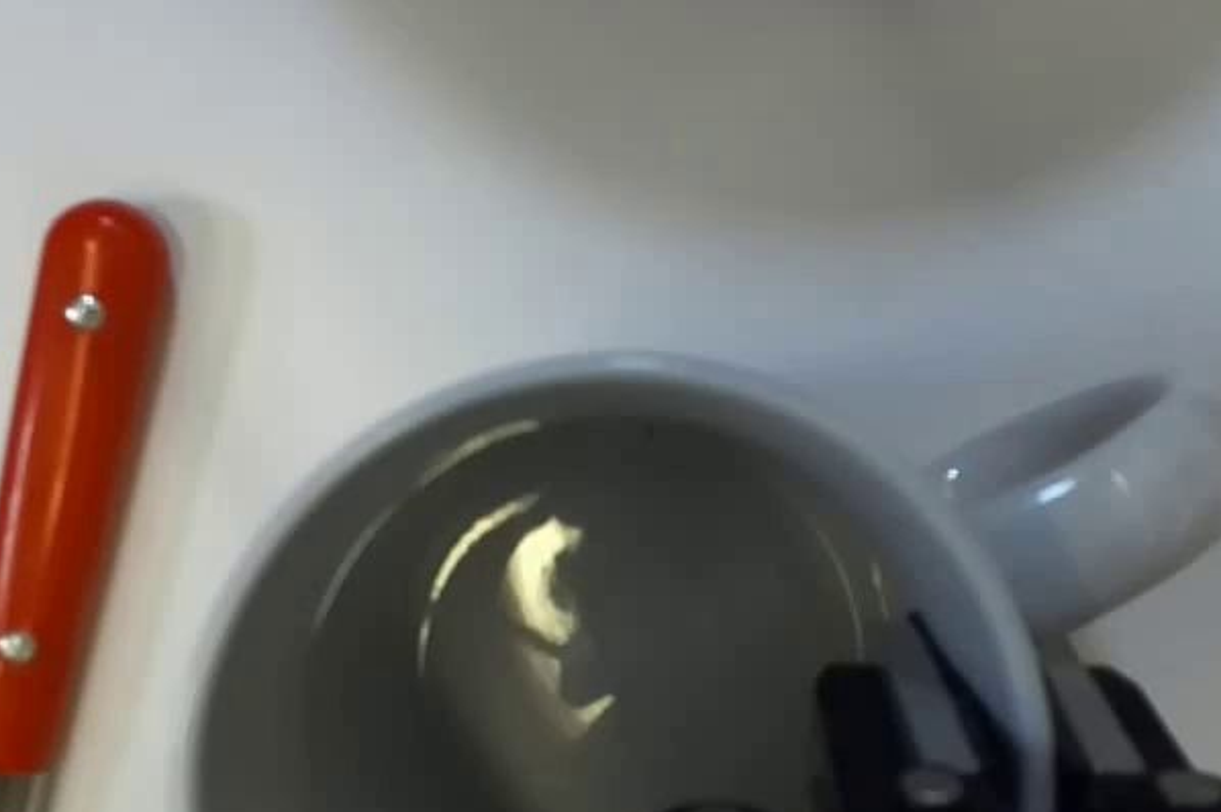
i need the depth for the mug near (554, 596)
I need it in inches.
8.1in
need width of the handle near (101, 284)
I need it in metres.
0.017m
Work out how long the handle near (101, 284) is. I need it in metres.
0.089m
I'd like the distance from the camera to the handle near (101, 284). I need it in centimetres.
21.9cm
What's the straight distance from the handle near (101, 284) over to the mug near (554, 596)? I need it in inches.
3.2in
